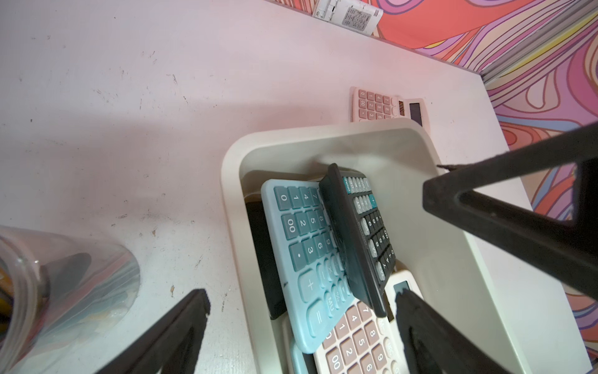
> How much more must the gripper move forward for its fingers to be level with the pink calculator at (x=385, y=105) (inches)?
14.2
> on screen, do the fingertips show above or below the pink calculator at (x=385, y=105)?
below
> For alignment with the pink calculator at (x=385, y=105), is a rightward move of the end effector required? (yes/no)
yes
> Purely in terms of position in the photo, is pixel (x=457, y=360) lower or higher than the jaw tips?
lower
